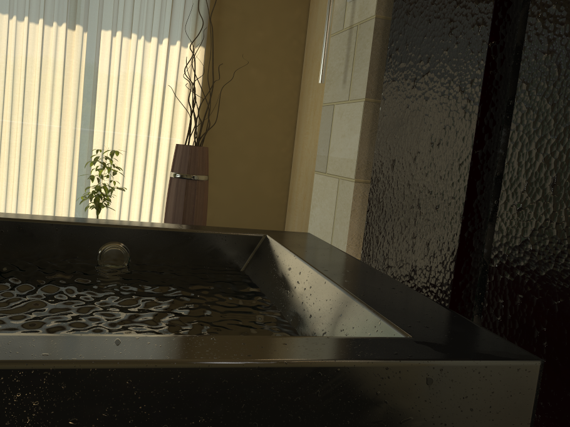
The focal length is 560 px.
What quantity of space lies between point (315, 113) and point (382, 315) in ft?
9.07

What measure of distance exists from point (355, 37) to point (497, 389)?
173cm

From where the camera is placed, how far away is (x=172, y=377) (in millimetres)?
668

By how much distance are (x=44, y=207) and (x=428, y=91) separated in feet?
8.91

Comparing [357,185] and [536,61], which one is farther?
[357,185]

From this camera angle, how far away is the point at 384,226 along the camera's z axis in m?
1.92

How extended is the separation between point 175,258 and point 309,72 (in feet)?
8.05

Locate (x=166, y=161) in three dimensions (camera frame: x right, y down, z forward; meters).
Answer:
(-0.80, -0.35, 3.72)

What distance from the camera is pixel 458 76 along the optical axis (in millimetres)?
1567

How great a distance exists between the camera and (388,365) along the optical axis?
2.47 feet

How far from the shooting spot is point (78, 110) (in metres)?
3.50

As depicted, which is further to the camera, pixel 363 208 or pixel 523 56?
pixel 363 208

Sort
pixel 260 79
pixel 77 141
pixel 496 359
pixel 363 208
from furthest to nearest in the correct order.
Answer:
pixel 260 79 > pixel 77 141 > pixel 363 208 > pixel 496 359

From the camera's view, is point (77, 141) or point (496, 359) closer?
point (496, 359)

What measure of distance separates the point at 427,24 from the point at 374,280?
93 centimetres

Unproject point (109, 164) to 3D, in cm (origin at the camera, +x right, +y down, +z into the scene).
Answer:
(-115, -32, 363)

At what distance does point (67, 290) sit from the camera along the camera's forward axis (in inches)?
50.3

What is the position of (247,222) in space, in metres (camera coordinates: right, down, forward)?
(-0.27, 0.06, 3.97)

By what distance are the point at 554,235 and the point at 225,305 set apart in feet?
2.44

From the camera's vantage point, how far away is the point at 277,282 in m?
1.42

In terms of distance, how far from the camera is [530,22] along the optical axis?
51.3 inches

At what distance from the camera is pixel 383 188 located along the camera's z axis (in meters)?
1.95

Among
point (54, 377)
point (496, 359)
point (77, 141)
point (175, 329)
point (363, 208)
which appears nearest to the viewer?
point (54, 377)
